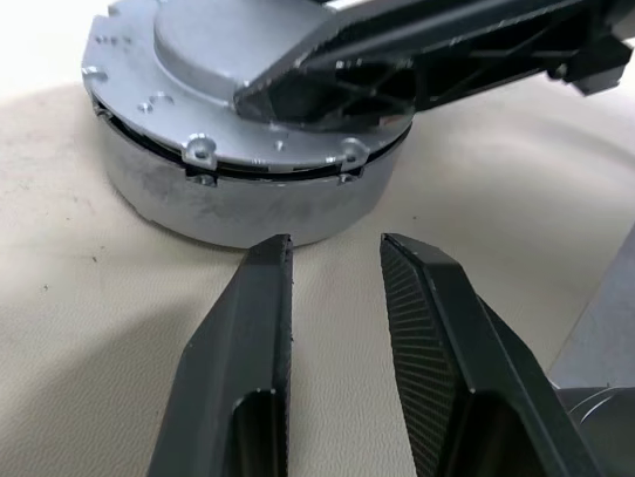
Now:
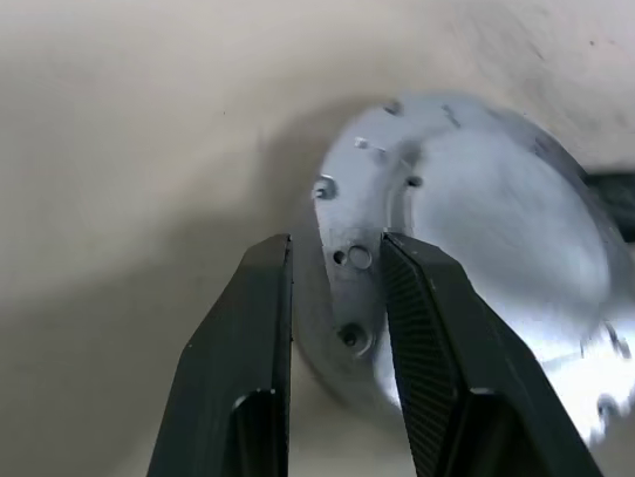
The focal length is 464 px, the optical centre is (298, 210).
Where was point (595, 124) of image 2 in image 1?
hidden
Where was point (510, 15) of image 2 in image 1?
hidden
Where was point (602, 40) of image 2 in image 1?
hidden
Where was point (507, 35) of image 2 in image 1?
hidden
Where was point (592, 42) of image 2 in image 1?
hidden
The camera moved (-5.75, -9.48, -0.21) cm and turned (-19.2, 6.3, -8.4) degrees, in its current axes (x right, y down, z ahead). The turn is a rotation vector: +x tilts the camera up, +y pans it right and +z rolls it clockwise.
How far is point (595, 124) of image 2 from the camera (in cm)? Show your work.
Same point in image 1: hidden, so can't triangulate
Depth ~ 21.0 cm
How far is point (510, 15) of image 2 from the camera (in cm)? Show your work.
Same point in image 1: hidden, so can't triangulate
Depth ~ 21.8 cm
